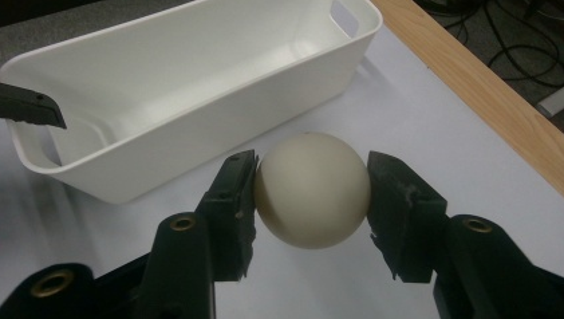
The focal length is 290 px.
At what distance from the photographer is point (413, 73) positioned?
346 millimetres

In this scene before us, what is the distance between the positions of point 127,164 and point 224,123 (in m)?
0.074

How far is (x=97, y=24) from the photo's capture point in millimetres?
1170

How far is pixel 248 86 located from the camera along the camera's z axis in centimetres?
20.4

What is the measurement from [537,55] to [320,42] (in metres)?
1.461

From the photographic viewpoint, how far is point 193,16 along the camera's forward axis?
0.241 meters

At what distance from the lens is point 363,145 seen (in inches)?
11.81

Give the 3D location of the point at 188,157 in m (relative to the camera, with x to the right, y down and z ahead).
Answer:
(-0.078, -0.002, 0.242)

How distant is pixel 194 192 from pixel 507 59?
59.08 inches

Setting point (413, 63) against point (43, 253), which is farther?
point (413, 63)

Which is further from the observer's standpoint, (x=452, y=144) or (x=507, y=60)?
(x=507, y=60)

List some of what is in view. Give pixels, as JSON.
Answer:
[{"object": "ball", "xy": [314, 190]}]

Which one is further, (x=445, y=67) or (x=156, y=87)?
(x=445, y=67)

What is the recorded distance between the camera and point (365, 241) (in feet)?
0.848

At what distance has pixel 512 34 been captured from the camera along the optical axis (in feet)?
4.281

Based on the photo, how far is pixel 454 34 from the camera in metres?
1.286

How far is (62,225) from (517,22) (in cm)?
182.2

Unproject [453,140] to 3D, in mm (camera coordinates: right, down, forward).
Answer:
(184, -21, 311)
